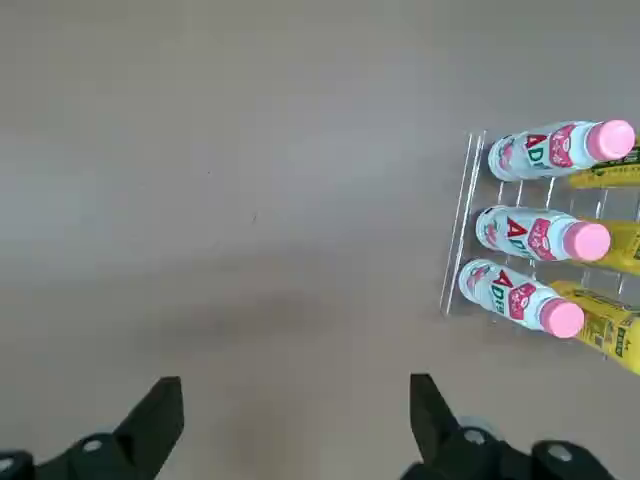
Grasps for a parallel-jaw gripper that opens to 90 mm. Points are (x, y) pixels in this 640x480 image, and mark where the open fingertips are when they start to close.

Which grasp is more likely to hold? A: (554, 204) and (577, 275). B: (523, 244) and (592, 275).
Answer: A

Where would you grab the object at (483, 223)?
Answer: [[562, 275], [567, 202]]

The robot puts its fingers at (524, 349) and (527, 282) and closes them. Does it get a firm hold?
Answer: No

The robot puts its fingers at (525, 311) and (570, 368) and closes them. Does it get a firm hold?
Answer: No

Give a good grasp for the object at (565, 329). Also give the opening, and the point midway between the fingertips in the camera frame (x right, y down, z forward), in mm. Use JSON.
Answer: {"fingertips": [[536, 275], [542, 347]], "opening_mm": 86, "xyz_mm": [247, 80, 436]}

